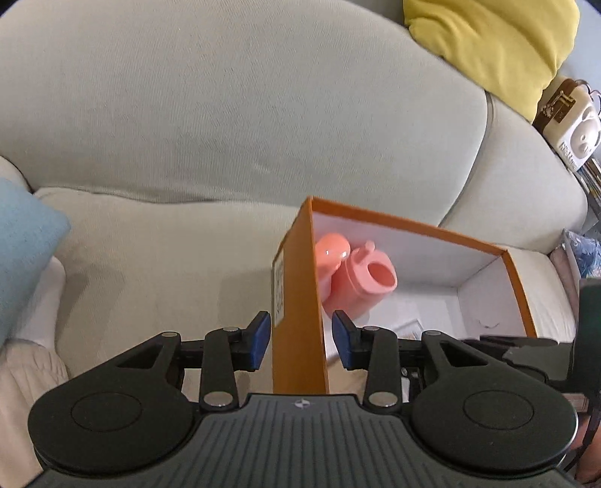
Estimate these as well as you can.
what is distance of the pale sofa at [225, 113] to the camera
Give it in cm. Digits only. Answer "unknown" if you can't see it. 27.8
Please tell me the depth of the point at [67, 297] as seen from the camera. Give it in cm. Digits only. 20.5
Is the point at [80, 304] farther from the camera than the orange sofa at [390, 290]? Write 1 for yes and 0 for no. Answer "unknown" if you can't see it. unknown
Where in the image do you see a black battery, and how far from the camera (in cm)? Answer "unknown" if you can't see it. unknown
